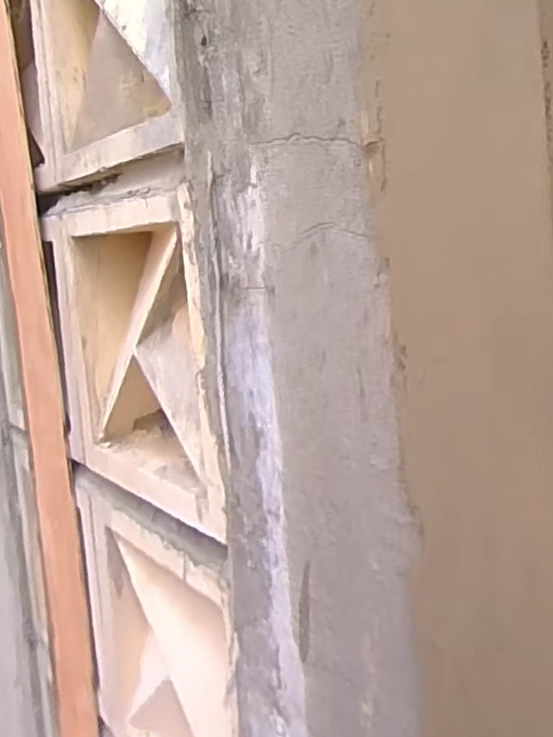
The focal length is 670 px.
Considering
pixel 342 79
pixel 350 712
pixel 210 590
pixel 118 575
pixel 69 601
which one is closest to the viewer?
pixel 342 79

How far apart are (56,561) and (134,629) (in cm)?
11.3

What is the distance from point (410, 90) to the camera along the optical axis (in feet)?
0.708

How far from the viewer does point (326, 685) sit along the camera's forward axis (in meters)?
0.322

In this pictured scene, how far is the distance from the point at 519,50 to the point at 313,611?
24.0cm

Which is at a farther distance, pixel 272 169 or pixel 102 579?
pixel 102 579

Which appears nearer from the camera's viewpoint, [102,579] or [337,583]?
[337,583]

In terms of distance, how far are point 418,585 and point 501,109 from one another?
0.550ft

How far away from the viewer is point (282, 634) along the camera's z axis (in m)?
0.341

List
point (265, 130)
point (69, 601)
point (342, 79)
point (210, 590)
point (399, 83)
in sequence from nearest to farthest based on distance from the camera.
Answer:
point (399, 83), point (342, 79), point (265, 130), point (210, 590), point (69, 601)

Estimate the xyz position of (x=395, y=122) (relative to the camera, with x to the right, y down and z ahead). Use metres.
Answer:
(0.040, -0.083, 0.223)

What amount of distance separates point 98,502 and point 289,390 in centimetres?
29.0

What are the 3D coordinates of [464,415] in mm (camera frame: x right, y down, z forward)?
(60, 14, 229)

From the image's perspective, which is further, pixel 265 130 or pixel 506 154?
pixel 265 130

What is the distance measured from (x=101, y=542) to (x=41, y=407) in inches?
5.26

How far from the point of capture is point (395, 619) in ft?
0.909

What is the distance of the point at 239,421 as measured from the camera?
1.103ft

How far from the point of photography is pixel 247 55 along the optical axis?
28.0cm

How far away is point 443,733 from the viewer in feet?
0.881

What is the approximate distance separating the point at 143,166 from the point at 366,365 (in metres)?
0.207

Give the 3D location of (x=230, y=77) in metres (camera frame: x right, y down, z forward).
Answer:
(-0.021, -0.133, 0.291)

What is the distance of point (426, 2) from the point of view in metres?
0.204

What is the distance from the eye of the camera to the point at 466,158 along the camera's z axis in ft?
0.677
